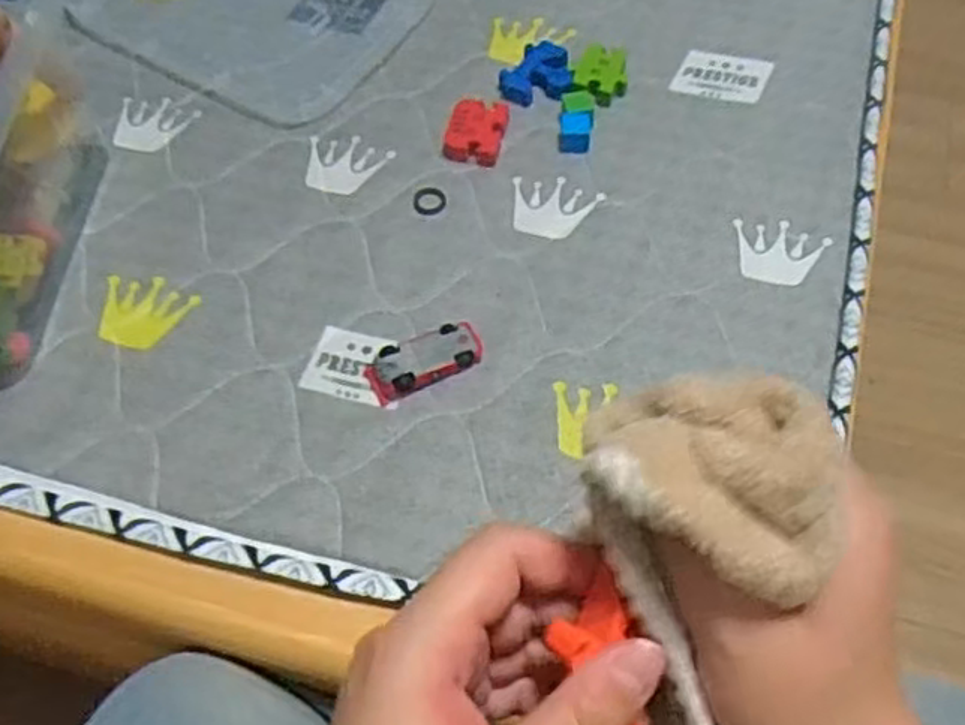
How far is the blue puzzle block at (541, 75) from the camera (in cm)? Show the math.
Edges: (498, 75), (572, 75)
Physical size ≈ 5.7 cm
Size in the image = 572 − 498 = 74 px
Focal length ≈ 970 px
Distance from the camera = focal length × physical size ÷ size in the image = 970 × 5.7 ÷ 74 = 74.7 cm
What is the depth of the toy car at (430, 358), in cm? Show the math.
Edges: (368, 385), (478, 334)
Physical size ≈ 7.8 cm
Size in the image = √((478 − 368)² + (385 − 334)²) = 121 px
Distance from the camera = focal length × physical size ÷ size in the image = 970 × 7.8 ÷ 121 = 62.5 cm
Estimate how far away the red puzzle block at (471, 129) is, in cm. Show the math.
Edges: (481, 99), (466, 162)
Physical size ≈ 4.8 cm
Size in the image = √((481 − 466)² + (162 − 99)²) = 65 px
Distance from the camera = focal length × physical size ÷ size in the image = 970 × 4.8 ÷ 65 = 71.6 cm
